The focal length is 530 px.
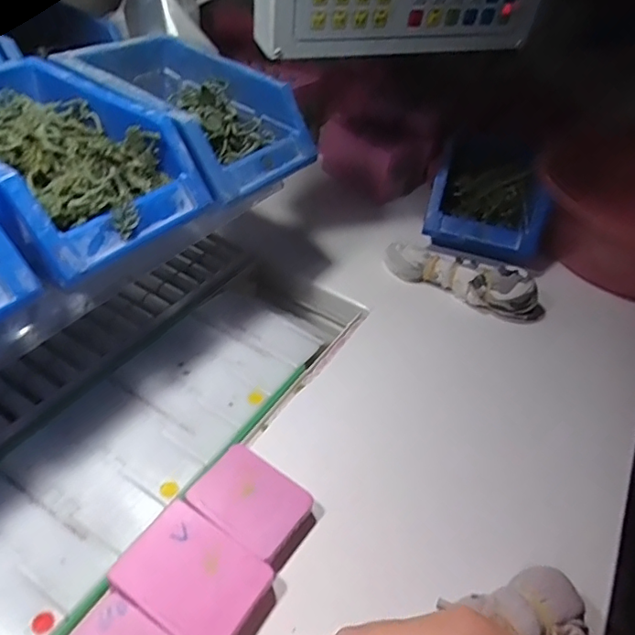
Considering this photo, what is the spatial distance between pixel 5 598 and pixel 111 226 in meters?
0.219

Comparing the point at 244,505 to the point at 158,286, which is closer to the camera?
the point at 244,505

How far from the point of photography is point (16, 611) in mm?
290

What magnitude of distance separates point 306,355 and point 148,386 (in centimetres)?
13.2

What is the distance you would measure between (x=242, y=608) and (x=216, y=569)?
0.026 m

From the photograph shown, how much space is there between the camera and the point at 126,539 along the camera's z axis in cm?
32.4

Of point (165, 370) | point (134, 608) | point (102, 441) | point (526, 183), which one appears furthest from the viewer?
point (526, 183)

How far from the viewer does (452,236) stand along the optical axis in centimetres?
57.4

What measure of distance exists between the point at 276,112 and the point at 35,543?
36.1 cm

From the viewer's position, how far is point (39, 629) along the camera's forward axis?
0.933 ft

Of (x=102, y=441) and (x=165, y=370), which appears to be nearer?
(x=102, y=441)

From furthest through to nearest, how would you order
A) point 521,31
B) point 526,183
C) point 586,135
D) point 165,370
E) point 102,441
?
point 586,135
point 526,183
point 521,31
point 165,370
point 102,441

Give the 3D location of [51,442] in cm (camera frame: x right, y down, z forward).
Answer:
(-18.3, 8.6, 36.2)

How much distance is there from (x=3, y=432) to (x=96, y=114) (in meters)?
0.237

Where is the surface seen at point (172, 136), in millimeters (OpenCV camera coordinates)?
(-98, -123, 356)

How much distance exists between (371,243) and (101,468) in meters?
0.416

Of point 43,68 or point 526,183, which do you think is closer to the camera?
point 43,68

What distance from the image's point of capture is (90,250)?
30.9cm

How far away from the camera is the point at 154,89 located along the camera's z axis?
486 mm

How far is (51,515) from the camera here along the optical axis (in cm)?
32.8

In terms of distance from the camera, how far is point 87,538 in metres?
0.322

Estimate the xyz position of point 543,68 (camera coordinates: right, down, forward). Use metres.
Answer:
(0.349, -0.384, 0.809)

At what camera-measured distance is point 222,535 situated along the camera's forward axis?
321 mm
